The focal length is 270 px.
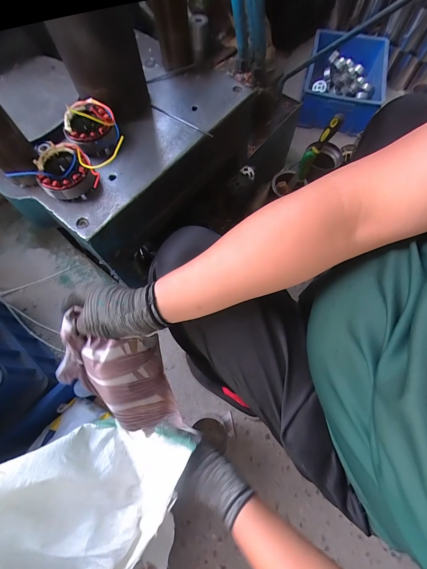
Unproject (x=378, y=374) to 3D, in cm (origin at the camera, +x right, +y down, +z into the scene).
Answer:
(13.8, 7.6, 22.3)

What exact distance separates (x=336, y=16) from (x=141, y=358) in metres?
1.61

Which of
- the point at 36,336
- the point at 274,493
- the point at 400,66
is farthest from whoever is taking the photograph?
the point at 400,66

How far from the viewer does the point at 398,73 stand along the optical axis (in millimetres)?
1112

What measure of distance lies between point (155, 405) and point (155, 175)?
1.270ft

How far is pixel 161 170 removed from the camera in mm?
481

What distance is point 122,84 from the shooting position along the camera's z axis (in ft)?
1.60

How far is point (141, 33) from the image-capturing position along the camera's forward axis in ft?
2.06

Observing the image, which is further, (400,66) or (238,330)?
(400,66)

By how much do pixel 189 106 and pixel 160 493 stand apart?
703mm

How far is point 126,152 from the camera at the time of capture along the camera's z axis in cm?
48.7

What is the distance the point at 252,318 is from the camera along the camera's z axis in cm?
37.9

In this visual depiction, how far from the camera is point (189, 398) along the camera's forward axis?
2.441 ft

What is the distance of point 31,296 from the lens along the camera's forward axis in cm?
87.3

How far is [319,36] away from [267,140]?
70.0cm

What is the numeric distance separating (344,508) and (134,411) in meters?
0.32

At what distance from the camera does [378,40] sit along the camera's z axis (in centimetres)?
107.5

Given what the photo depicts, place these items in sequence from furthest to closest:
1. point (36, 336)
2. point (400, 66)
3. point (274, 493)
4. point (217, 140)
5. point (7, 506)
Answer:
1. point (400, 66)
2. point (36, 336)
3. point (274, 493)
4. point (217, 140)
5. point (7, 506)

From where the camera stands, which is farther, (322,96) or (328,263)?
(322,96)

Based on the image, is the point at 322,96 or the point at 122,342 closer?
the point at 122,342

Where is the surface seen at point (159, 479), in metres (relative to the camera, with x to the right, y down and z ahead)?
(-0.088, 0.317, 0.431)

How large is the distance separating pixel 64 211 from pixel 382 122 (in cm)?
60.0

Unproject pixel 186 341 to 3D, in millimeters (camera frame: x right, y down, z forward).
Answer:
(-49, 101, 470)
